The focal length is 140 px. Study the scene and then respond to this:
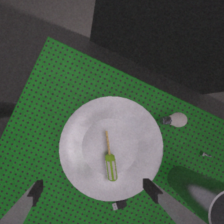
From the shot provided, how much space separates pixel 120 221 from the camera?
317 millimetres

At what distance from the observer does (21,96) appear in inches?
10.35

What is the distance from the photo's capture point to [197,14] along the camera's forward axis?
1.809 ft

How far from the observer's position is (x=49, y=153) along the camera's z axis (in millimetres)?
279

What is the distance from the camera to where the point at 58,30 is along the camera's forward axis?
0.905 m

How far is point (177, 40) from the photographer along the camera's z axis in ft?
2.297

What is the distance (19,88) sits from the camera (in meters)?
0.847

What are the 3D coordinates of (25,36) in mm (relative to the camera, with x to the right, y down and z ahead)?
(-592, -510, 851)

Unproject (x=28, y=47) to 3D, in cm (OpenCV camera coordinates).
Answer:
(-57.0, -43.6, 85.8)

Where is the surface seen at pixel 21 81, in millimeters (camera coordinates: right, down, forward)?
(-615, -204, 850)

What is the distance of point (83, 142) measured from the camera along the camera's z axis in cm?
29.2

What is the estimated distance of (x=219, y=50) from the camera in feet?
2.244
